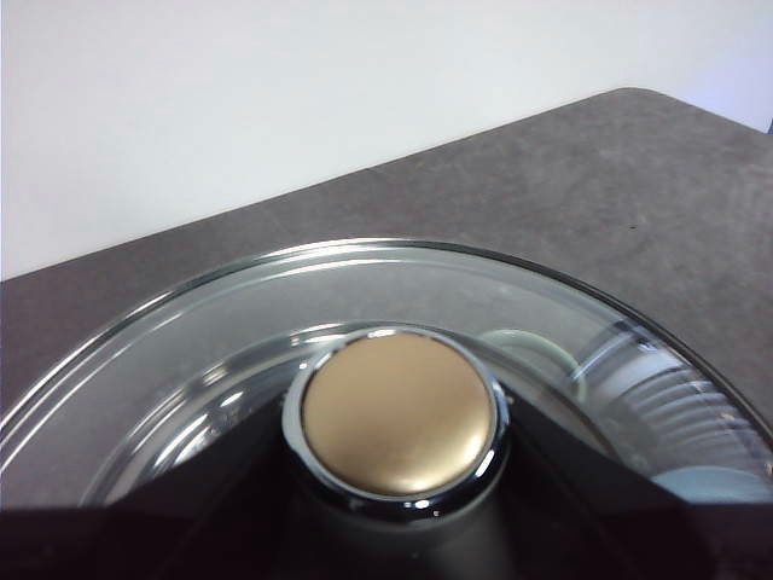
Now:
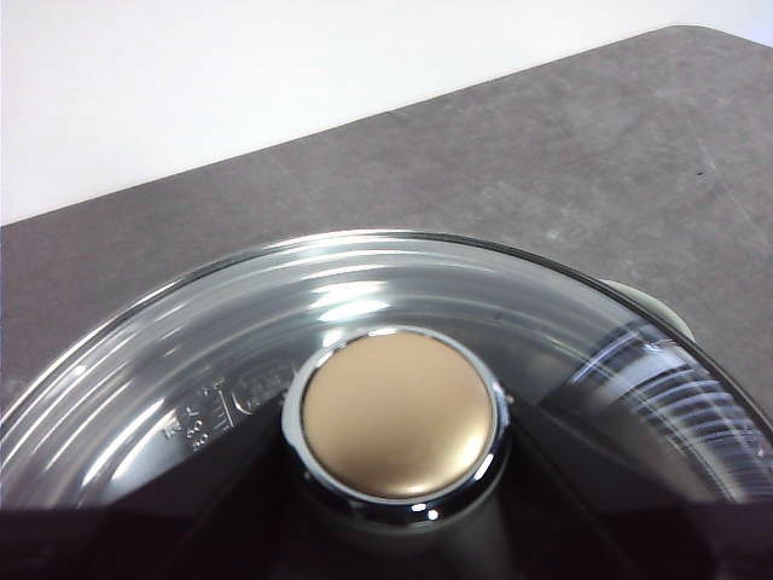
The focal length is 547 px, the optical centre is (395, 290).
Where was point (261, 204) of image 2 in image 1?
[257, 254]
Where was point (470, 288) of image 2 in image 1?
hidden
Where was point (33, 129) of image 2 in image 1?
[60, 191]
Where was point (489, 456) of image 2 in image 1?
moved
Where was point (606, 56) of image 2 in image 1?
[560, 117]
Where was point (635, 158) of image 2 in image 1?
[579, 213]
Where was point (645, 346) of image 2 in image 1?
moved
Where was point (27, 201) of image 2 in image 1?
[51, 251]
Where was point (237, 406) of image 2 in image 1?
hidden
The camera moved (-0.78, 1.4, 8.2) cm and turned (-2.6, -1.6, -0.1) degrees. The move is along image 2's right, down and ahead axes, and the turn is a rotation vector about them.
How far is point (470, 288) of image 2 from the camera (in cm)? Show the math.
Match in image 1: hidden, so can't triangulate
Depth ≈ 19.4 cm
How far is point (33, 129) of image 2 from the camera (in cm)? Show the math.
Match in image 1: (60, 191)
Lens distortion: small
Without the rotation = (60, 191) rotated by (2.6, 1.6, 0.1) degrees = (78, 166)
Disparity in x = 78 − 33 = 45 px
Pixels from centre = 78 − 395 = -317 px
Depth = (focal length × move right − pixels from centre × move ahead) ÷ disparity = (547 × (-0.78) − (-317) × 8.2) ÷ 45 = (-426.66 − (-2599.4)) ÷ 45 = 2172.74 ÷ 45 = 48.3 cm
